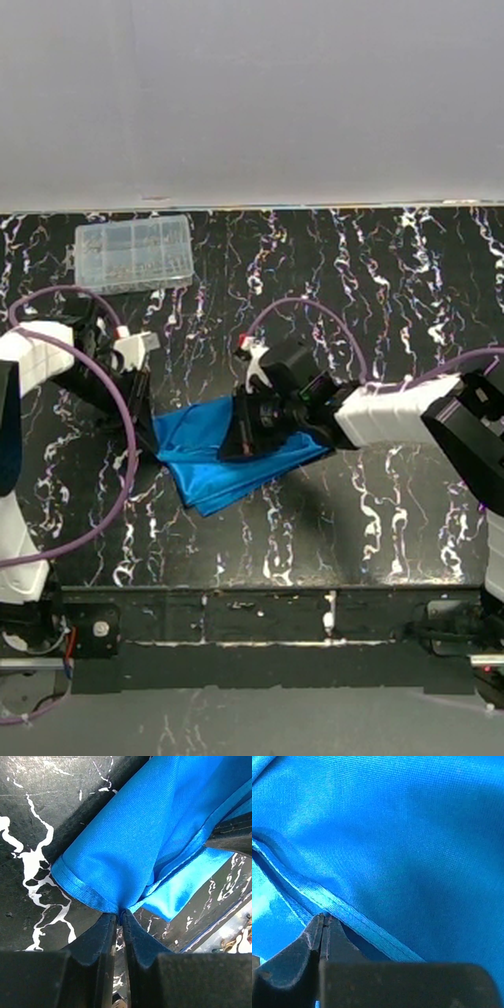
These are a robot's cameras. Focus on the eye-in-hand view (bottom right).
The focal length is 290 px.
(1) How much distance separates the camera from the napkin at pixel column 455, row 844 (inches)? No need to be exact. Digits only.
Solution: 4
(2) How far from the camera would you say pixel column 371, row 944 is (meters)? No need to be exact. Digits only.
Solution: 0.13
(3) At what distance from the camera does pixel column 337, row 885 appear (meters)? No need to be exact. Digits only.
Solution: 0.14
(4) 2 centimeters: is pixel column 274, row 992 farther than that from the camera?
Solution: Yes.
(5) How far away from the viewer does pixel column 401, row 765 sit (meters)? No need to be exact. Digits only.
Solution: 0.11
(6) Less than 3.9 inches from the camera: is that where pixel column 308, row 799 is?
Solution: No.
